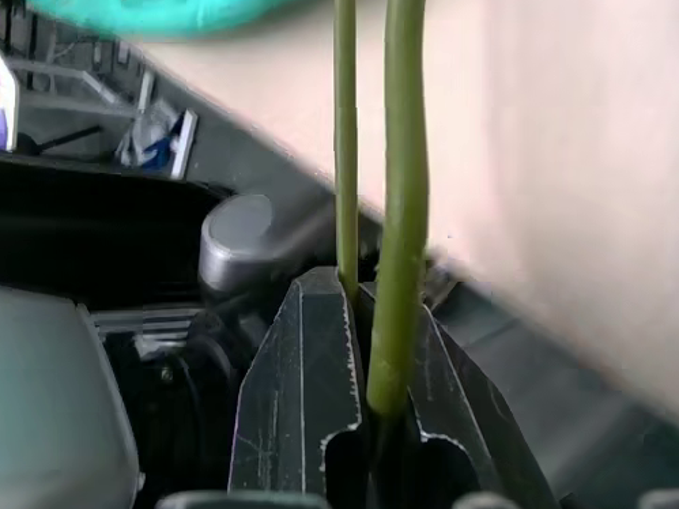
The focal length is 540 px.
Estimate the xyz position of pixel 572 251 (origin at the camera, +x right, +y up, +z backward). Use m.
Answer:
(0.044, 0.001, -0.105)

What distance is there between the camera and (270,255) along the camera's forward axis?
0.387 m

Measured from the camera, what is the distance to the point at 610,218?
9.9 cm

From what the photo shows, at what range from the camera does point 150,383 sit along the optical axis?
0.875 feet

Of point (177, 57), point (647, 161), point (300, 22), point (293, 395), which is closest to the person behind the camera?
point (293, 395)

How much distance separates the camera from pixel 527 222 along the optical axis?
0.111 metres

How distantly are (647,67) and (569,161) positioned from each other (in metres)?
0.020

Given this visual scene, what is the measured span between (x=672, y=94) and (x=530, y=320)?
0.048 metres

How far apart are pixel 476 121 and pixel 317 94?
54 mm

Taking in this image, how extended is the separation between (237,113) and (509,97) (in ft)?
0.341

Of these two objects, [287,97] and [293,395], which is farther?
[287,97]

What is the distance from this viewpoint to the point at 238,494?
0.050 m

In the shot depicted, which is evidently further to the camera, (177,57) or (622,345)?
(177,57)

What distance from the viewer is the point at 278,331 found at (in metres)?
0.073

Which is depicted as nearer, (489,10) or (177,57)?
(489,10)

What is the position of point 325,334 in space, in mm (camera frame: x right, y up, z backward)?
(-2, -10, -71)

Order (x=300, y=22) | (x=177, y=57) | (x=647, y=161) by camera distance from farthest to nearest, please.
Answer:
(x=177, y=57) > (x=300, y=22) > (x=647, y=161)

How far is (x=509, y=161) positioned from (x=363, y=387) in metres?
0.069

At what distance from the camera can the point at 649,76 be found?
94 mm

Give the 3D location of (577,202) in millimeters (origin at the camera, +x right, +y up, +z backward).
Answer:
(45, 10, -104)

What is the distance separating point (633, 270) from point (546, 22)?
0.167 feet

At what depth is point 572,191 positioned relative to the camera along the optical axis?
10.5 centimetres

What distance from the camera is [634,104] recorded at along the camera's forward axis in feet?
0.315
